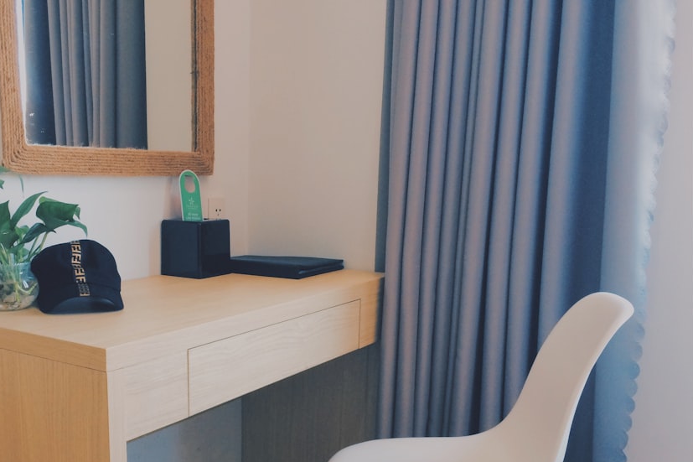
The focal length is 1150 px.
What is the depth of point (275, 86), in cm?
315.9
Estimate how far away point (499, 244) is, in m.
2.794
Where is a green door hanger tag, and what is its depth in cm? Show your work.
Pixel: (190, 196)
Opposite edges: (187, 169), (193, 220)
Span in the image = √((193 − 187)² + (220 − 169)²) = 51 px
Actual span ≈ 13.1 cm
Depth = focal length × actual span ÷ span in the image = 1150 × 13.1 ÷ 51 = 295.4 cm
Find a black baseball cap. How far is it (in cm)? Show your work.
Pixel: (77, 278)
Opposite edges: (31, 270), (120, 286)
Span in the image = √((120 − 31)² + (286 − 270)²) = 90 px
Actual span ≈ 19.3 cm
Depth = focal length × actual span ÷ span in the image = 1150 × 19.3 ÷ 90 = 246.6 cm
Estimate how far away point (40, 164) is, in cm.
260.7
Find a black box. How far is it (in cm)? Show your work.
Pixel: (195, 248)
Opposite edges: (162, 249), (228, 246)
Span in the image = √((228 − 162)² + (249 − 246)²) = 66 px
Actual span ≈ 17.0 cm
Depth = focal length × actual span ÷ span in the image = 1150 × 17.0 ÷ 66 = 296.2 cm
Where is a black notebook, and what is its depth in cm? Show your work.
Pixel: (283, 266)
Opposite edges: (230, 265), (342, 267)
Span in the image = √((342 − 230)² + (267 − 265)²) = 112 px
Actual span ≈ 29.0 cm
Depth = focal length × actual span ÷ span in the image = 1150 × 29.0 ÷ 112 = 297.8 cm
